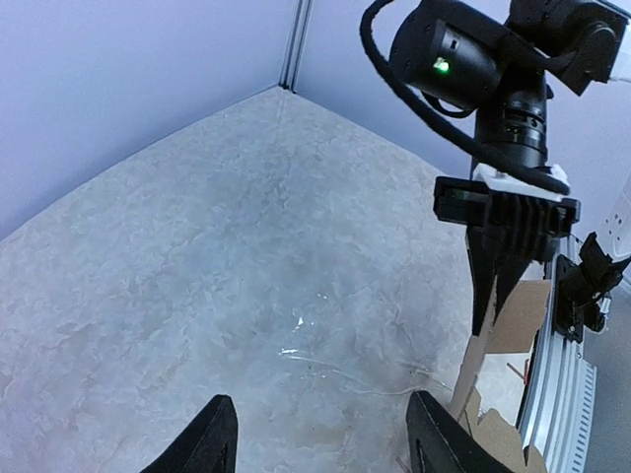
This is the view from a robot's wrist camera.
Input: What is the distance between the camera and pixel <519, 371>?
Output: Depth: 40.1 centimeters.
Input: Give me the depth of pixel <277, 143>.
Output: Roughly 62.3 centimeters from the viewpoint.
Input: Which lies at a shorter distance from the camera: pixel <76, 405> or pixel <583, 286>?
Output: Should be pixel <76, 405>.
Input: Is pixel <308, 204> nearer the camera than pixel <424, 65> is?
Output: no
